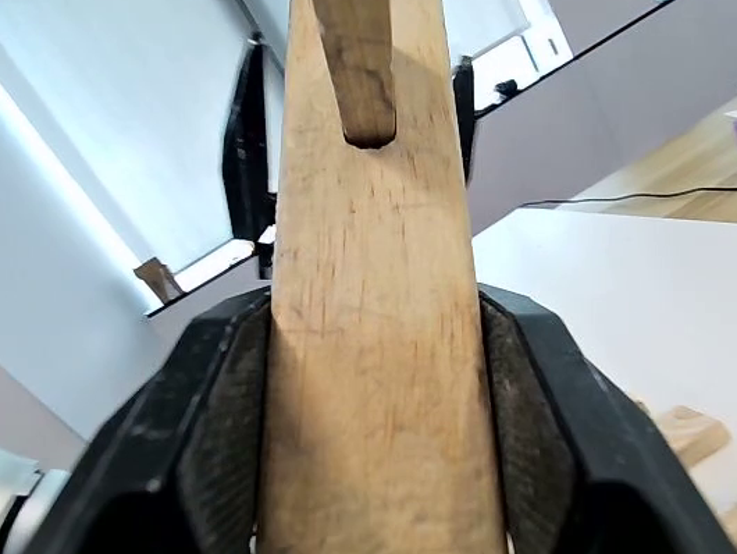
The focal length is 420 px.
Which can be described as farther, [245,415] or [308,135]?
[308,135]

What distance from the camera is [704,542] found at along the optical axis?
0.044 metres

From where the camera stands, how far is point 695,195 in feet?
2.298

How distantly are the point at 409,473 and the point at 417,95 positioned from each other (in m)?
0.080

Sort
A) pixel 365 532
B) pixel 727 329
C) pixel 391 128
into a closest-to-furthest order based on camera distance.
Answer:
pixel 365 532, pixel 391 128, pixel 727 329

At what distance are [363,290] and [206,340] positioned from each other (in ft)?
0.096

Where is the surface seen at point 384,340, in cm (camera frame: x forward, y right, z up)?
(7.7, 0.3, -1.2)

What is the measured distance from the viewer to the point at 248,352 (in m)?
0.072

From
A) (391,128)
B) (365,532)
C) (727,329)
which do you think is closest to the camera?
(365,532)

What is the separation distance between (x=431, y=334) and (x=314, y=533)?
3.8cm

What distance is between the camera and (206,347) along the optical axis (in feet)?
0.217

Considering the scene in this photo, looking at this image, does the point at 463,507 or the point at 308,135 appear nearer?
the point at 463,507

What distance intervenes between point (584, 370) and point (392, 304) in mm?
34

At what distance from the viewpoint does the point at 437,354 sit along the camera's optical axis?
0.076m

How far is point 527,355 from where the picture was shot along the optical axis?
2.54 inches

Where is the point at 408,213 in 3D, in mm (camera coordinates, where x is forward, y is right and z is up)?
(87, 8, 13)

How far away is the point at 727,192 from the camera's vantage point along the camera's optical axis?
0.651m

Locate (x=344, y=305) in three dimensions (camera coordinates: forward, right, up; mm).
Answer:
(80, -5, -5)

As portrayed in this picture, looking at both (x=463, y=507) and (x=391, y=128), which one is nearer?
(x=463, y=507)

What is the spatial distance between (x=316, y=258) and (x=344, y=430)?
0.033 m

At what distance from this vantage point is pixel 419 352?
76 mm

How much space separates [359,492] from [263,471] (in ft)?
0.055

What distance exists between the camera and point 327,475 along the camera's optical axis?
2.76 inches
